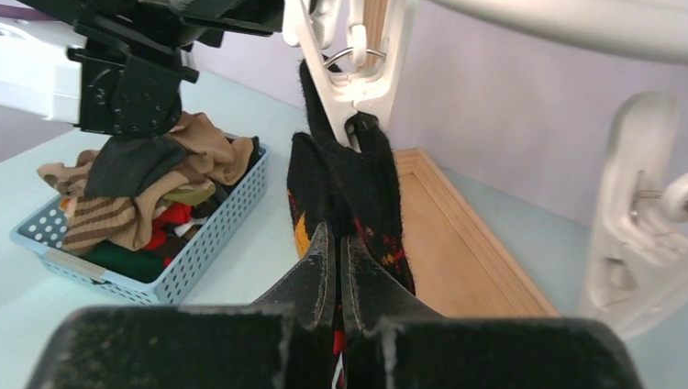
**Question:** Checking: how far is the spot at pixel column 107, row 183 from my camera right now?
1. 0.44 meters
2. 1.01 meters
3. 0.67 meters
**Answer:** 1. 0.44 meters

**Question:** Compared with the spot at pixel column 512, row 105, is the spot at pixel column 124, row 99 farther from the camera?
1. Yes
2. No
**Answer:** 2. No

**Question:** Determine whether the spot at pixel column 56, row 8 is located at a distance greater than 0.16 meters from the camera.
1. Yes
2. No
**Answer:** 1. Yes

**Question:** how far away is the spot at pixel column 377, row 127 from the camera in this shot
1. 0.03 meters
2. 0.06 meters
3. 0.09 meters
4. 0.15 meters
**Answer:** 4. 0.15 meters

**Question:** distance from camera to the spot at pixel column 263, row 162?
1. 0.37 meters
2. 1.73 meters
3. 1.04 meters
4. 0.62 meters
**Answer:** 4. 0.62 meters

**Question:** how far is the spot at pixel column 263, row 162 from the spot at pixel column 124, row 99 in real life
1. 0.36 meters
2. 0.76 meters
**Answer:** 1. 0.36 meters

**Question:** What's the camera depth reading for the spot at pixel column 121, row 258?
1. 0.46 meters
2. 0.80 meters
**Answer:** 1. 0.46 meters

